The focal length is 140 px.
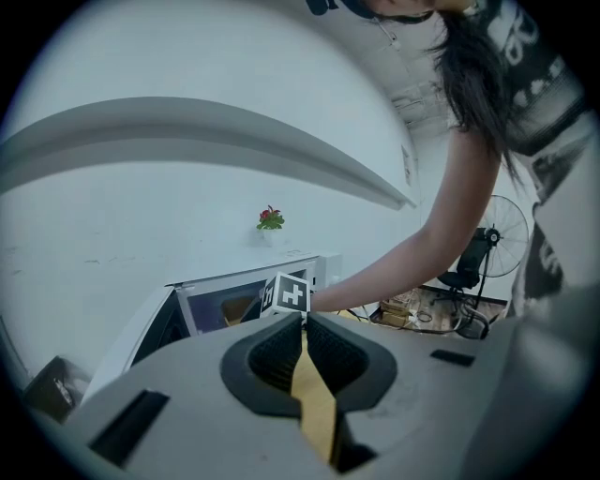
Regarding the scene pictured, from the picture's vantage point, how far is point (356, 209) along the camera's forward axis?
1.099 meters

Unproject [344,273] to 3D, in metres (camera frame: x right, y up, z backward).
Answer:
(0.331, -0.265, -1.046)

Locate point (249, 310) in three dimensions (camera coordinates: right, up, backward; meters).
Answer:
(-0.120, -0.167, -0.297)

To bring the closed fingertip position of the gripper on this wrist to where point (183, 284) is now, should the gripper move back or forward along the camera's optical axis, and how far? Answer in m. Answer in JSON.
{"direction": "forward", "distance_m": 0.086}

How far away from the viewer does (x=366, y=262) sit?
4.112 feet

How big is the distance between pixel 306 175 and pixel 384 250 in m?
1.321

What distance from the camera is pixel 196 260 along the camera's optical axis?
0.467m

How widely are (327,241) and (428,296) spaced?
234.8cm

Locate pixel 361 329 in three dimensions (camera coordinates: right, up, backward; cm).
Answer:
(3.4, -5.2, -7.0)

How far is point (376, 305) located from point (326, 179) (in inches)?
62.99

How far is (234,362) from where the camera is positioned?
1.64 inches

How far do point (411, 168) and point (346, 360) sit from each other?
276.2 cm

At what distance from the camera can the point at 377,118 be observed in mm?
1062

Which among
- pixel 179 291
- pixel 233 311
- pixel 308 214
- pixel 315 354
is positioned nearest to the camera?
pixel 315 354

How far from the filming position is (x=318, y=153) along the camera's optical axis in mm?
727

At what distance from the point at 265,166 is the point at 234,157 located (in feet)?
0.484

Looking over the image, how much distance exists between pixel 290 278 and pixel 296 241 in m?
0.526

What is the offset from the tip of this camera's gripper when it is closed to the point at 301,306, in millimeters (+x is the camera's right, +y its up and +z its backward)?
(-8, -50, -96)

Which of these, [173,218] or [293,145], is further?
[293,145]

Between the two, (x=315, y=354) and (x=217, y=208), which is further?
(x=217, y=208)

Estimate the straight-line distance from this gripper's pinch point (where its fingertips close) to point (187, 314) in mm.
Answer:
248

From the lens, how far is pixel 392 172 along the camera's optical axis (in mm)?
1220

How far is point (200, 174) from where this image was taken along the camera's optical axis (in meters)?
0.453

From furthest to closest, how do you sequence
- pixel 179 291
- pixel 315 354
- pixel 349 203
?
pixel 349 203 → pixel 179 291 → pixel 315 354

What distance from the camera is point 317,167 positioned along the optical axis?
2.676ft

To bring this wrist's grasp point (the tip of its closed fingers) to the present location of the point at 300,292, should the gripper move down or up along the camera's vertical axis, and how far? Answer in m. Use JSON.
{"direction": "down", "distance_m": 0.035}

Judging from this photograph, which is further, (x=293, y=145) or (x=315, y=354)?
(x=293, y=145)
